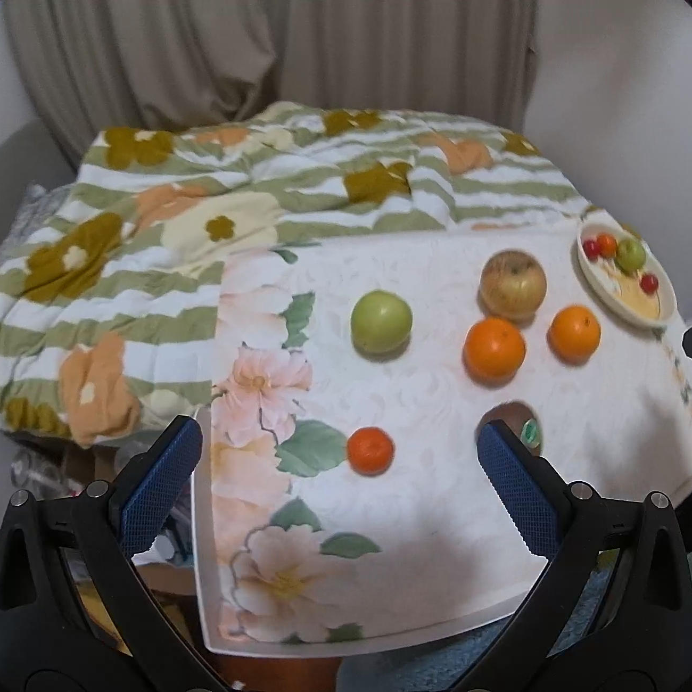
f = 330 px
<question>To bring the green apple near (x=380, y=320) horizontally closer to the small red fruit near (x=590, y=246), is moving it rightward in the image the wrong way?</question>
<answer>No.</answer>
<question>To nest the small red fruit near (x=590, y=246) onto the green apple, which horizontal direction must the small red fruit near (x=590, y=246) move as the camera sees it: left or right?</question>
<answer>Left.</answer>
